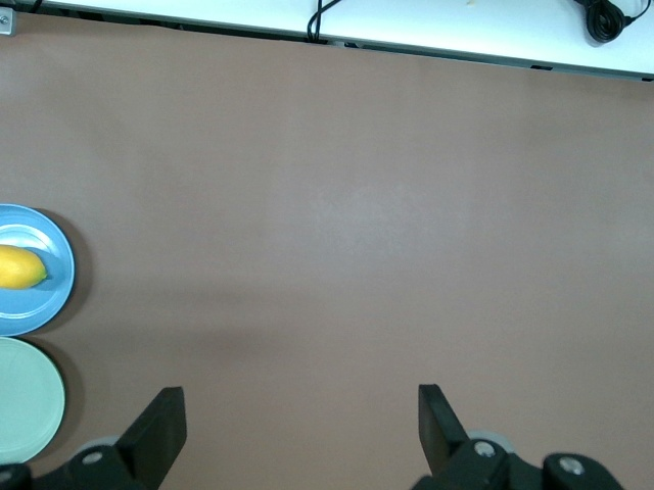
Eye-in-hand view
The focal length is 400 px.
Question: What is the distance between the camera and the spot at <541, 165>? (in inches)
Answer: About 26.1 in

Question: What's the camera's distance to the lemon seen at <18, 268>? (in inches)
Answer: About 21.9 in

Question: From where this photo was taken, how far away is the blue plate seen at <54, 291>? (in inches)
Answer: About 23.7 in

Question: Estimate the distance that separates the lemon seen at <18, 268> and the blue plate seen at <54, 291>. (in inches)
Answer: About 2.4 in

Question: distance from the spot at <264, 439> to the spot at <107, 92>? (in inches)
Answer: About 23.9 in

